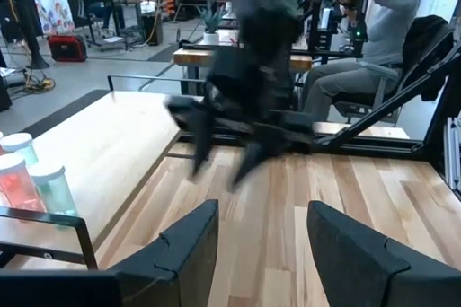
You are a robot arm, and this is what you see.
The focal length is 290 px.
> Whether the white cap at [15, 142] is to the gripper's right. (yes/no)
No.
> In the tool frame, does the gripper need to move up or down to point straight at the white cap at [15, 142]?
Down.
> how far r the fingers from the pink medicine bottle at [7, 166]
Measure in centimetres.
25.2 centimetres.
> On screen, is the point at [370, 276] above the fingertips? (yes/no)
No.
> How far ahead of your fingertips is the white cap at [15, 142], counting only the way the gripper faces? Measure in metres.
0.172 metres.
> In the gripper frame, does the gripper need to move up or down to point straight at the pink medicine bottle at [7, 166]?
Down.
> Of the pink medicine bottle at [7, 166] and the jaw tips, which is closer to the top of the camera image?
The pink medicine bottle at [7, 166].
